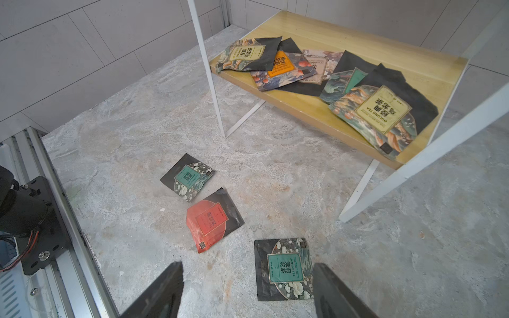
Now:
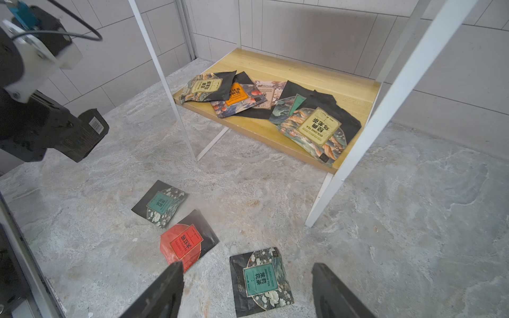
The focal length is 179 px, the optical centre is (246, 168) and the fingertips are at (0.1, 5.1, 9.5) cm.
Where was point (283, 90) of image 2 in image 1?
[338, 62]
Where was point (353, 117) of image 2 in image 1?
[429, 101]
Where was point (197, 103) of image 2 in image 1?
[236, 72]
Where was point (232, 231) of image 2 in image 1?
[258, 214]
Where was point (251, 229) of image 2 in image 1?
[278, 215]
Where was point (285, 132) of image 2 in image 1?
[339, 113]
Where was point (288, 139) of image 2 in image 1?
[341, 122]
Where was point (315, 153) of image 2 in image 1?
[375, 141]
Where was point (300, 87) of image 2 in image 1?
[361, 59]
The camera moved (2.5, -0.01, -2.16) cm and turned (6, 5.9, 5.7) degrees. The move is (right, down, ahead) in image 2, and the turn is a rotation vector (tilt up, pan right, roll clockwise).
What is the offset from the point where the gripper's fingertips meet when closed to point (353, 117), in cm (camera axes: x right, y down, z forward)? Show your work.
In image 1: (429, 101)
Lens distortion: small
With the camera's turn undone = (429, 101) rotated by (-6, -5.9, -5.7) degrees = (384, 112)
Shift in x = 384 - 353 = 31 px
Pixels from centre = 384 - 246 = 138 px
Depth = (focal length × move right - pixels from centre × move ahead) / shift = (179 × 2.5 - 138 × (-2.16)) / 31 = (447.5 - (-298.08)) / 31 = 745.58 / 31 = 24.1 cm
Right of the camera ≈ 14.5 cm
Down from the camera ≈ -6.5 cm
From the fingertips = (right, down, depth) - fingertips = (14.5, -6.5, 24.1) - (0.1, 5.1, 9.5) = (14.4, -11.6, 14.6) cm
Between the fingers? no
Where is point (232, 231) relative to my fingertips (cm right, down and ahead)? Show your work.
In image 1: (258, 214)
Lens distortion: small
With the camera's turn undone = (258, 214) rotated by (-6, -5.9, -5.7) degrees = (245, 234)
Shift in x = 245 - 232 = 13 px
Pixels from centre = 245 - 246 = -1 px
Depth = (focal length × move right - pixels from centre × move ahead) / shift = (179 × 2.5 - (-1) × (-2.16)) / 13 = (447.5 - 2.16) / 13 = 445.34 / 13 = 34.3 cm
Right of the camera ≈ -2.6 cm
Down from the camera ≈ 11.2 cm
From the fingertips = (right, down, depth) - fingertips = (-2.6, 11.2, 34.3) - (0.1, 5.1, 9.5) = (-2.7, 6.1, 24.8) cm
Between the fingers? no
